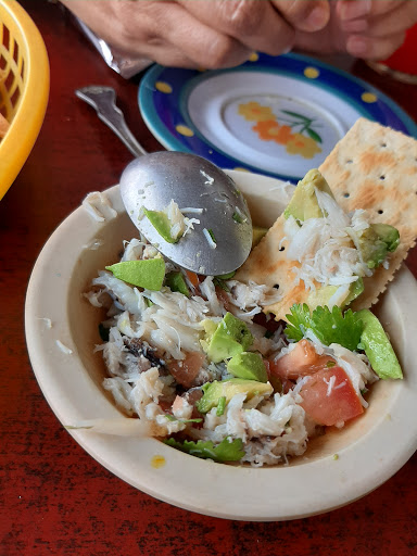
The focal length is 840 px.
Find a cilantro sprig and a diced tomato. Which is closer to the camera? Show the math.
Cilantro sprig: at (211, 449), depth ~ 25.5 cm
Diced tomato: at (299, 362), depth ~ 28.4 cm
Depths: 25.5 < 28.4
Answer: cilantro sprig
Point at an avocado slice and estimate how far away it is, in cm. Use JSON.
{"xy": [230, 391], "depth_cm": 26.6}
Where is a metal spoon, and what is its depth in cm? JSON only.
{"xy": [186, 190], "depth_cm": 30.5}
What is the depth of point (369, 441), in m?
0.26
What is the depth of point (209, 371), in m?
0.28
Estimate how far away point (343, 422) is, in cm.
27.4
